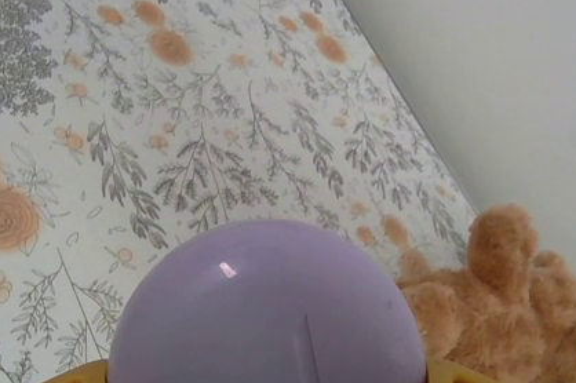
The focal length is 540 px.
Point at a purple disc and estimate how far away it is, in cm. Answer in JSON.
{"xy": [268, 375], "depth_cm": 7.6}
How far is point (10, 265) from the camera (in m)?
0.31
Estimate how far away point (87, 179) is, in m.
0.37
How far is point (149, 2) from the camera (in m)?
0.49
